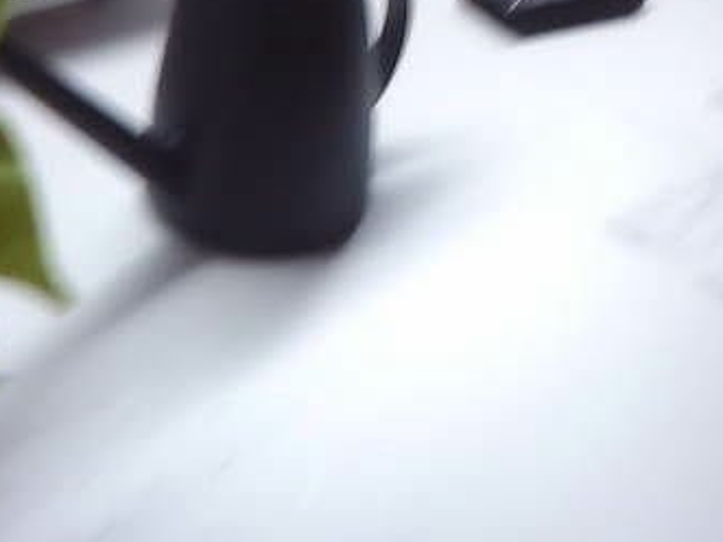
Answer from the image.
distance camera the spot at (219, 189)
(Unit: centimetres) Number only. 56.2
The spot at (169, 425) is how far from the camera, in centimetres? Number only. 47.6
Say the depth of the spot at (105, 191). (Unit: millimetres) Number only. 616
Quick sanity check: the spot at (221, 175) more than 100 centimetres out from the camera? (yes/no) No
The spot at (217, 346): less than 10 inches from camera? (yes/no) No
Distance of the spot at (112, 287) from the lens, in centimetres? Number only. 54.8
